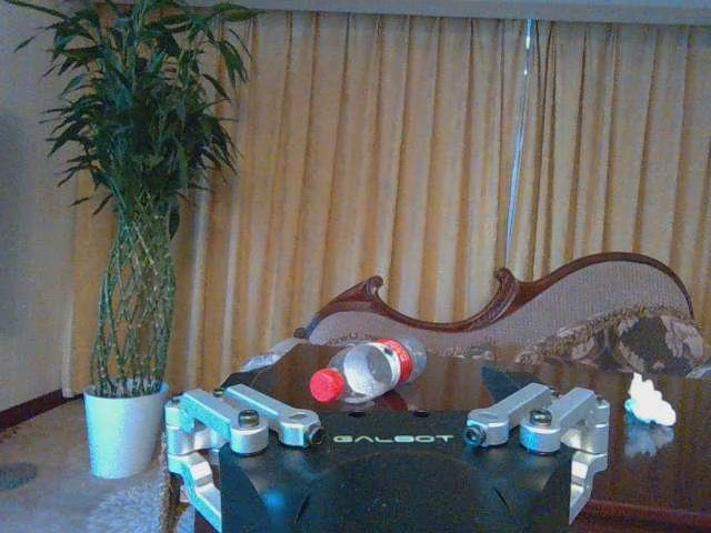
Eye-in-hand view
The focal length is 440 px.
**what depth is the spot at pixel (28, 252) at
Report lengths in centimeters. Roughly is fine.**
Estimated at 223 centimeters.

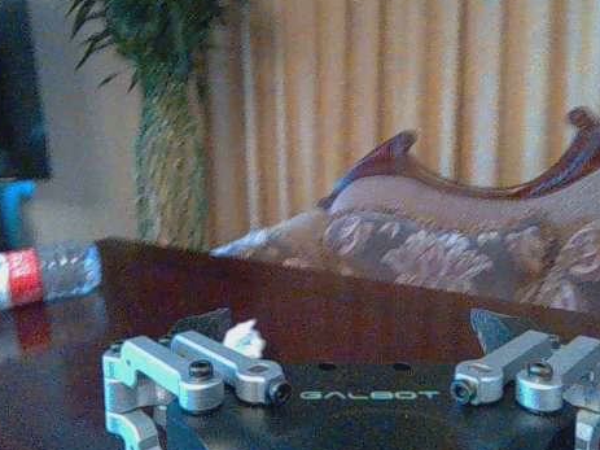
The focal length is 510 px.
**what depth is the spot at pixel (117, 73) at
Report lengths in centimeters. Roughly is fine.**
Estimated at 274 centimeters.

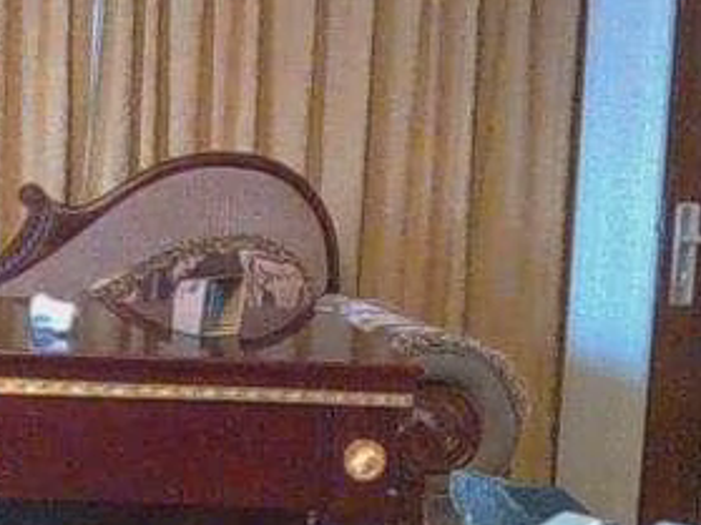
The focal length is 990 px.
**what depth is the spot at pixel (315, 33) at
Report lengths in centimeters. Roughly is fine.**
Estimated at 315 centimeters.

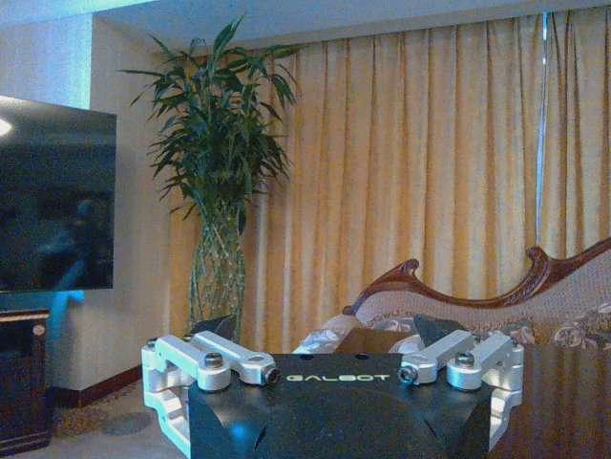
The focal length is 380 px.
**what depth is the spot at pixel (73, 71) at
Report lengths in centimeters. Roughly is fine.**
Estimated at 218 centimeters.

